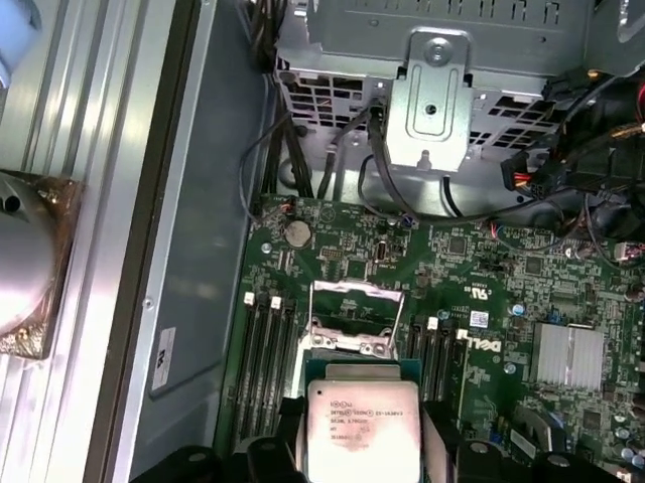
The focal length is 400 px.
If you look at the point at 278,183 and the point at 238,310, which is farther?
the point at 278,183

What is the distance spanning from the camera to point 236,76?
247 millimetres

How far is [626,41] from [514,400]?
236 millimetres

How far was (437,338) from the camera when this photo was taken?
29.2cm

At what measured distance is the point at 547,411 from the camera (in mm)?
288

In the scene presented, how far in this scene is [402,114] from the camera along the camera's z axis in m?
0.235

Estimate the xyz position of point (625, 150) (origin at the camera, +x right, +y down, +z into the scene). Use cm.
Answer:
(17.8, -5.7, 23.1)

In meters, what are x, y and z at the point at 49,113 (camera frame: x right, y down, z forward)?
(-0.256, -0.126, 0.370)

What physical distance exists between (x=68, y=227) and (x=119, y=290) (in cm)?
23.0

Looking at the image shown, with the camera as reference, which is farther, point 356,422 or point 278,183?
point 278,183

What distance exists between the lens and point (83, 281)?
1.144 feet

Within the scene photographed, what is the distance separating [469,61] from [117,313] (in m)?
0.233

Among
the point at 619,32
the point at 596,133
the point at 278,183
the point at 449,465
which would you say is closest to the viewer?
the point at 449,465

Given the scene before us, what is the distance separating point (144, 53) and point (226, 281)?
24.0cm

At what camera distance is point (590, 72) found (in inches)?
8.64

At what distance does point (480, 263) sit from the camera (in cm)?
30.3

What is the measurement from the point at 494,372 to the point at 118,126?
381 millimetres

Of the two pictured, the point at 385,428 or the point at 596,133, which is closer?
the point at 385,428

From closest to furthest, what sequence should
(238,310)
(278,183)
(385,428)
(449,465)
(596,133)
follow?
(449,465) < (385,428) < (596,133) < (238,310) < (278,183)

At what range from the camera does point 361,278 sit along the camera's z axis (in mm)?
308

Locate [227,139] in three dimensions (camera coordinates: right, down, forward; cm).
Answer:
(-5.9, -6.7, 24.6)

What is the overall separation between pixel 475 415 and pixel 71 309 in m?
0.345

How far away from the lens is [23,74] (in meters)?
0.377
